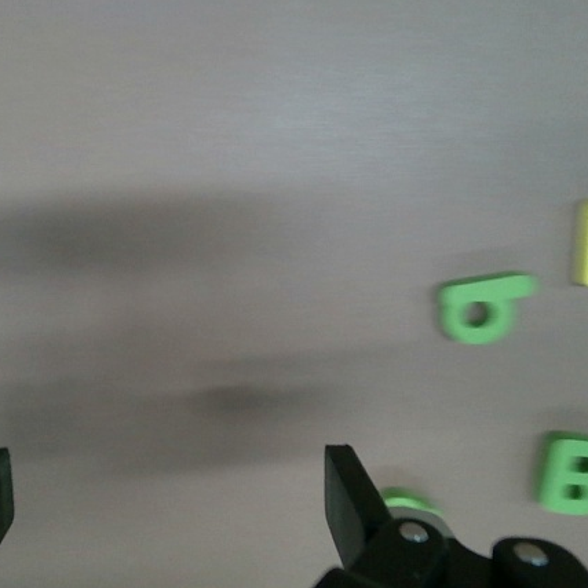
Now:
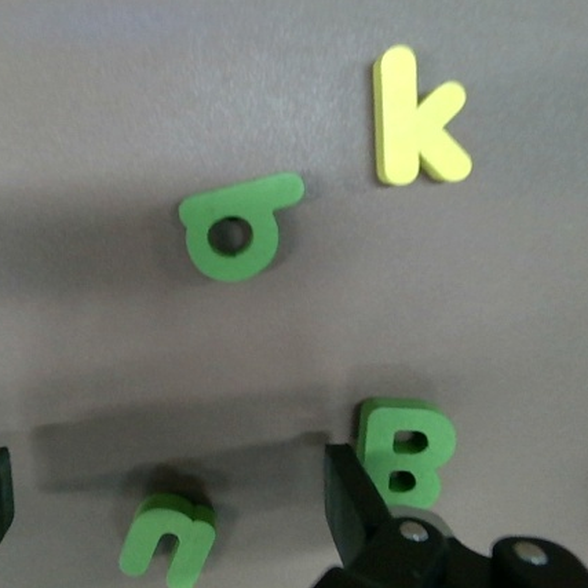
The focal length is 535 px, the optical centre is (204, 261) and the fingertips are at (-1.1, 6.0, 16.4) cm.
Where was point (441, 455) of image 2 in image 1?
out of view
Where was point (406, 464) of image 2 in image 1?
[580, 480]
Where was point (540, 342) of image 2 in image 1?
out of view
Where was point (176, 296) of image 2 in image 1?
[428, 349]
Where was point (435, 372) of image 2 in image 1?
out of view
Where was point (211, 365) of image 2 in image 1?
[446, 398]
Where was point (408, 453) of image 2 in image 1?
[582, 473]
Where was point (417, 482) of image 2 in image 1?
[586, 494]
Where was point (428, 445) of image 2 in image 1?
out of view
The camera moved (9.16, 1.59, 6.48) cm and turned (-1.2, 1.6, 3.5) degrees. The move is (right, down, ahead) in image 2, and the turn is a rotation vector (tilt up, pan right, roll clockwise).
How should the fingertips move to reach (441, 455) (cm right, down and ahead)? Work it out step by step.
Same point in image 1: out of view, so can't triangulate
Estimated depth ≈ 14.5 cm
Right of the camera = (x - centre x) * depth / focal length = (441 - 204) * 14.5 / 535 = 6.4 cm
Down from the camera = (y - centre y) * depth / focal length = (455 - 261) * 14.5 / 535 = 5.3 cm
From the fingertips = (right, down, depth) - fingertips = (6.4, 5.3, 14.5) - (-1.1, 6.0, 16.4) = (7.5, -0.7, -1.9) cm
Between the fingers? no
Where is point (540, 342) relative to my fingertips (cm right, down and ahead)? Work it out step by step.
Same point in image 1: out of view, so can't triangulate
Estimated depth ≈ 14.8 cm
Right of the camera = (x - centre x) * depth / focal length = (540 - 204) * 14.8 / 535 = 9.3 cm
Down from the camera = (y - centre y) * depth / focal length = (342 - 261) * 14.8 / 535 = 2.2 cm
From the fingertips = (right, down, depth) - fingertips = (9.3, 2.2, 14.8) - (-1.1, 6.0, 16.4) = (10.4, -3.8, -1.6) cm
Between the fingers? no
